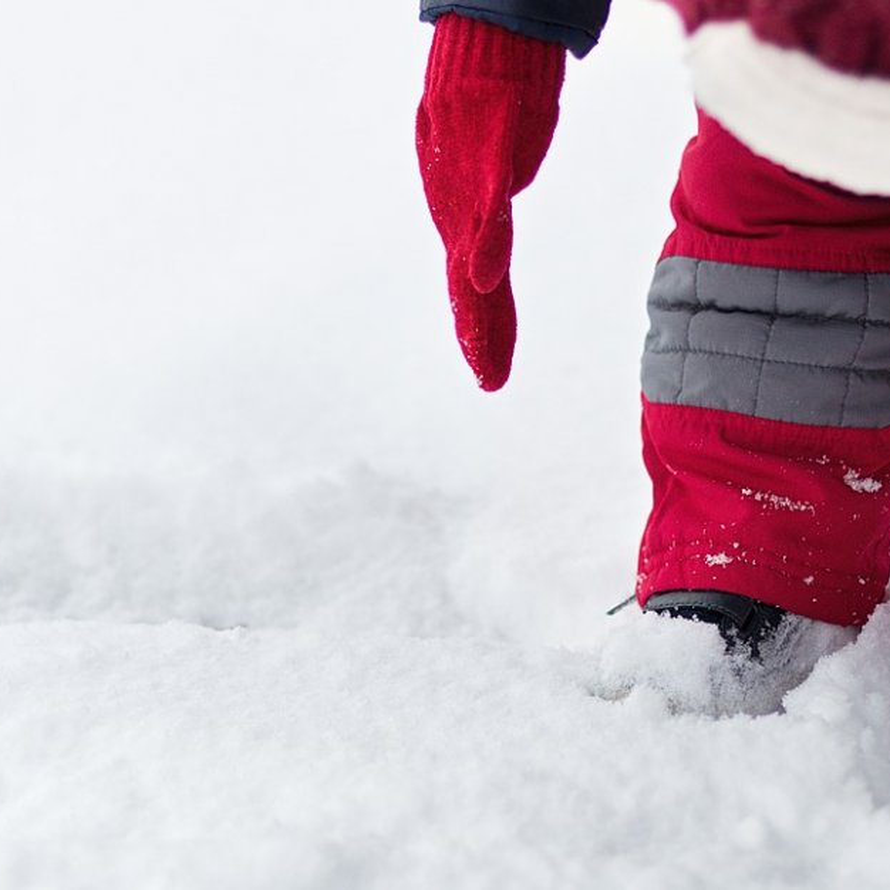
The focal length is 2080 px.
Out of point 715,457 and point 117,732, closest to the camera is point 117,732.
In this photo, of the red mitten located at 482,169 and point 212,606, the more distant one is point 212,606.
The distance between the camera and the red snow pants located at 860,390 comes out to 1004 mm.
